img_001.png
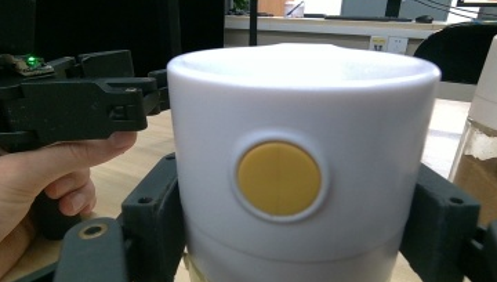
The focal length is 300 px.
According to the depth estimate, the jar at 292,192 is 57 millimetres from the camera.
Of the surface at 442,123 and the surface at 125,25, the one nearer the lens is the surface at 442,123.
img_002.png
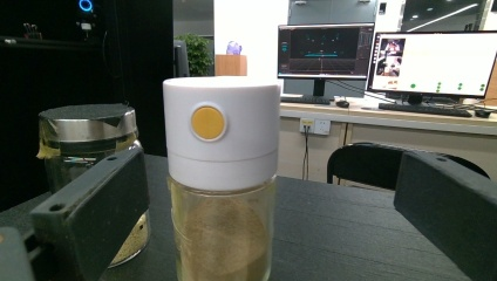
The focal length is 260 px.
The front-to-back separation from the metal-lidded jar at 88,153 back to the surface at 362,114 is 1218 millimetres.
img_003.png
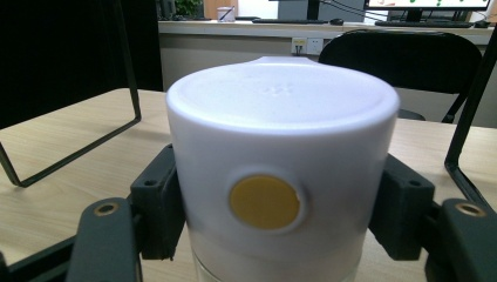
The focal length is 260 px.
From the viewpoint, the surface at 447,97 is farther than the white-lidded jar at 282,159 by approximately 1206 millimetres.
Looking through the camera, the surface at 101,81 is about 1481 millimetres away.
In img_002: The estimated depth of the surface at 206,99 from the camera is 104 millimetres.
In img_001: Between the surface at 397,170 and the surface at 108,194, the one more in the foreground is the surface at 397,170.
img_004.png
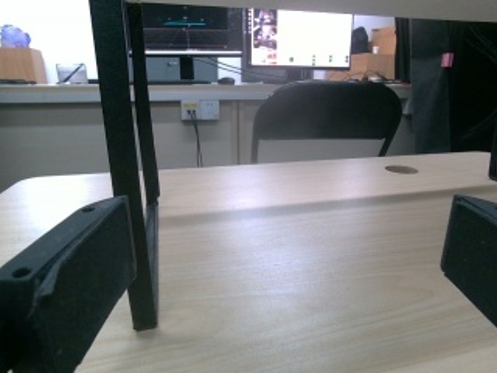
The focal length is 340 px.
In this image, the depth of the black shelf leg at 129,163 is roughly 159 millimetres.
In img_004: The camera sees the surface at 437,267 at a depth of 250 millimetres.
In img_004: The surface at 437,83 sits 1367 millimetres from the camera.
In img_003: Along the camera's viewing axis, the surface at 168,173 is 75 millimetres out.
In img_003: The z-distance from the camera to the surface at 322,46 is 1369 millimetres.
